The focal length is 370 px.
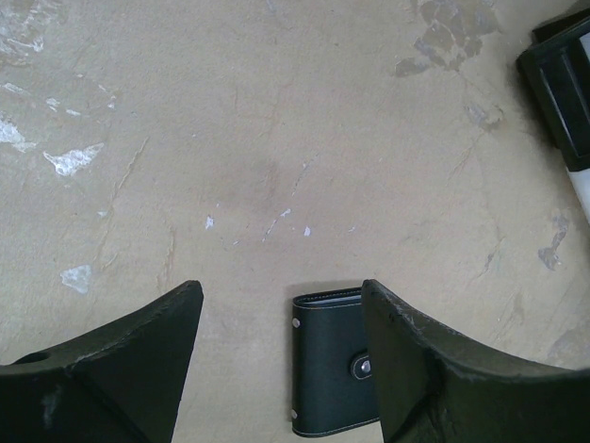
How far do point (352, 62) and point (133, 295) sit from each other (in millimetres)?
222

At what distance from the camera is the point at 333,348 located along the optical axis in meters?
0.268

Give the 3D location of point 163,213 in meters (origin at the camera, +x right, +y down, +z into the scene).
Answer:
(-0.084, -0.005, 0.235)

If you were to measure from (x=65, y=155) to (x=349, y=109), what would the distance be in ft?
0.620

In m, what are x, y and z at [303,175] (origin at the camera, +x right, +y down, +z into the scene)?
(0.006, -0.033, 0.266)

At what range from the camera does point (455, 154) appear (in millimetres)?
312

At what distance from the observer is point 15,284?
0.211m

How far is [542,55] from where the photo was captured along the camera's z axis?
11.35 inches

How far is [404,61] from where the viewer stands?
0.285 metres

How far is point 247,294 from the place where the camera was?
0.260 metres

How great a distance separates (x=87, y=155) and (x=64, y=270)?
7.0cm

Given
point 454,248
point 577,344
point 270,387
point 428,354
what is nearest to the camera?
point 428,354

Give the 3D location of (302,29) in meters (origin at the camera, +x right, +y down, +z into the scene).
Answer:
(0.005, -0.133, 0.255)

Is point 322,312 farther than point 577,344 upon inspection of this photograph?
No

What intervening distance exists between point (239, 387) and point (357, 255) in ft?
0.434

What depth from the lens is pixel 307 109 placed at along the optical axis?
0.262 metres

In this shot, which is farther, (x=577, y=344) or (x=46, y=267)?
(x=577, y=344)

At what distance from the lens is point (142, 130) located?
0.227m

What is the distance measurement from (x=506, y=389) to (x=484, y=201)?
320 millimetres

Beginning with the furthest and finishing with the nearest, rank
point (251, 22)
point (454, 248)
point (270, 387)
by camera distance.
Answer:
1. point (454, 248)
2. point (270, 387)
3. point (251, 22)

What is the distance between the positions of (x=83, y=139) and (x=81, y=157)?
1.1 centimetres

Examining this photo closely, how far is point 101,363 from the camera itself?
0.071 metres
